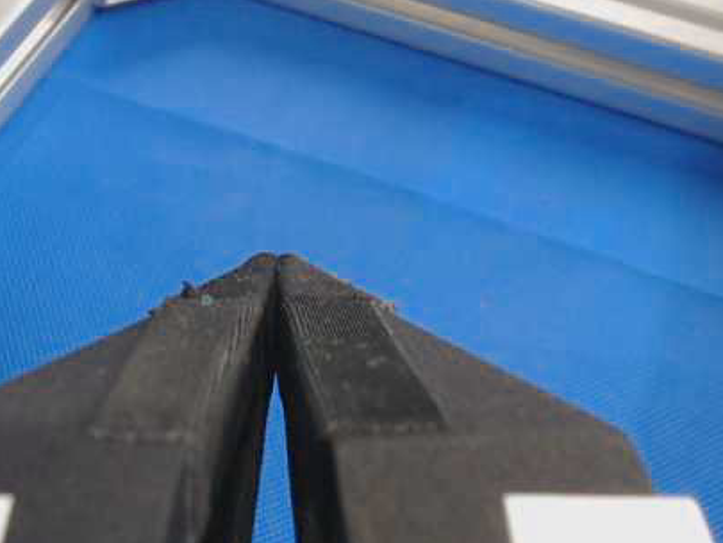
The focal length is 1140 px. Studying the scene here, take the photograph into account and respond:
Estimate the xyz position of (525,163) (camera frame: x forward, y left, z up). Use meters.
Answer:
(0.306, -0.043, 0.029)

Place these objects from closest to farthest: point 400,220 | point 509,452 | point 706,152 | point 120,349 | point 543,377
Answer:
point 509,452, point 120,349, point 543,377, point 400,220, point 706,152

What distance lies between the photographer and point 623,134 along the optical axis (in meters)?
0.317

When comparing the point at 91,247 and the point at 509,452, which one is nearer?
the point at 509,452

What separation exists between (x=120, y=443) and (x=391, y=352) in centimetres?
3.3

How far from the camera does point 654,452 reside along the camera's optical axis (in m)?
0.254

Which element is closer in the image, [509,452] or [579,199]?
[509,452]

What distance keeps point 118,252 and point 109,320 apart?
0.021 metres

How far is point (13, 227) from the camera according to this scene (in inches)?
10.66

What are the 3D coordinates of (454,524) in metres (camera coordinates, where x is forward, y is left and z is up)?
(0.069, -0.005, -0.015)

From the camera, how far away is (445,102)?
317 mm

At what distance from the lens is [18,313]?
0.255 meters

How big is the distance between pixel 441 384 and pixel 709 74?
0.787 ft

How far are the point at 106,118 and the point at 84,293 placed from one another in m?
0.059

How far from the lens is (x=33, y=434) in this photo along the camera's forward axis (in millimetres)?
77

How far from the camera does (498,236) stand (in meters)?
0.288

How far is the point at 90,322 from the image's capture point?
0.256 metres

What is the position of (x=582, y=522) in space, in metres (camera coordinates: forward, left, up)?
(0.069, -0.013, -0.015)

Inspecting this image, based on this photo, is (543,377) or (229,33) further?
(229,33)

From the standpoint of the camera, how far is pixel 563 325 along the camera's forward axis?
272 mm

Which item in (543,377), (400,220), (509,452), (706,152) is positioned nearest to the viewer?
(509,452)

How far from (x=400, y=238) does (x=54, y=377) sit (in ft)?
0.641

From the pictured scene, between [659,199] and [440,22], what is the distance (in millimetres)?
78
